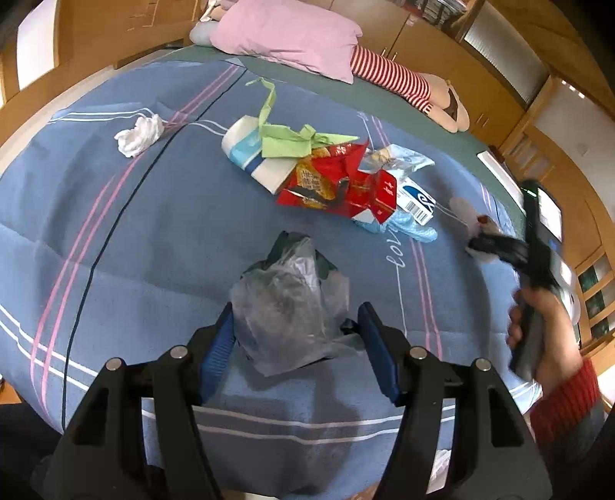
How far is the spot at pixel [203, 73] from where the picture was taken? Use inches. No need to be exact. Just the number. 14
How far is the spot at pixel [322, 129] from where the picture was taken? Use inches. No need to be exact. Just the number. 14
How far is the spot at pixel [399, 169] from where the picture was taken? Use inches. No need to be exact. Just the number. 10
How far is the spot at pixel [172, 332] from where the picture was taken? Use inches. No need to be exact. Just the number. 6
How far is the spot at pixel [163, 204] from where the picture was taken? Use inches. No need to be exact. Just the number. 8
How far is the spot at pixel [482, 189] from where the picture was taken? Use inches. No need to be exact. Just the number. 19
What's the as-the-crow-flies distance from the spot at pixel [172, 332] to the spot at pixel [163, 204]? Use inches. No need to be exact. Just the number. 5
